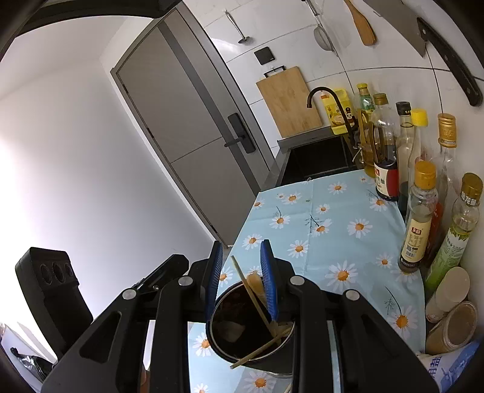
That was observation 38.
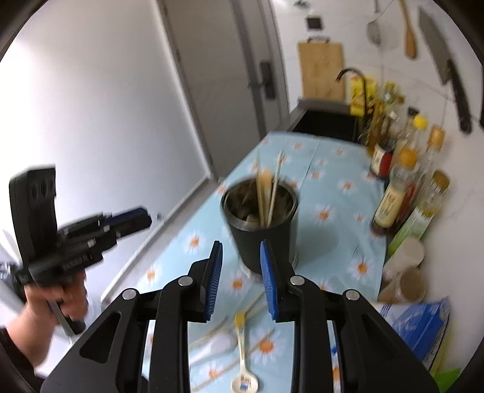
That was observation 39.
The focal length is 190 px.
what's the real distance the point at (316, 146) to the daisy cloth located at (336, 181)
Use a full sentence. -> The distance from the point at (316, 146) to the daisy cloth located at (336, 181) is 0.210 m.
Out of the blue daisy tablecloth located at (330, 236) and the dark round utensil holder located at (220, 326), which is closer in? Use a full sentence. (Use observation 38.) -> Measured from the camera, the closer of the blue daisy tablecloth located at (330, 236) and the dark round utensil holder located at (220, 326) is the dark round utensil holder.
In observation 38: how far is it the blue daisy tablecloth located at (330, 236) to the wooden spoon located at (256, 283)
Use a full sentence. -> In the real scene, the blue daisy tablecloth located at (330, 236) and the wooden spoon located at (256, 283) are separated by 0.273 m, point to point.
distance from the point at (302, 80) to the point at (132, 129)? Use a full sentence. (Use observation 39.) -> The Euclidean distance from the point at (302, 80) to the point at (132, 129) measures 1.237 m.
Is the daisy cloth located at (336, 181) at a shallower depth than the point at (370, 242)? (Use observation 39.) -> No.
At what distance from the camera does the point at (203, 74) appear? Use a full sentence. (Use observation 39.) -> Judging by eye, the point at (203, 74) is 1.212 m from the camera.
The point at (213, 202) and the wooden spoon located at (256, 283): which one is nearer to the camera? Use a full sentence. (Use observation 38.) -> Of the wooden spoon located at (256, 283) and the point at (213, 202), the one nearer the lens is the wooden spoon located at (256, 283).
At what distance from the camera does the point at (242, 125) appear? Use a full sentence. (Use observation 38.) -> The estimated depth of the point at (242, 125) from the camera is 1.096 m.
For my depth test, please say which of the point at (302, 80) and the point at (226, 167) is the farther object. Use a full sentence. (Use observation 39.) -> Comparing the point at (302, 80) with the point at (226, 167), the object at greater depth is the point at (226, 167).
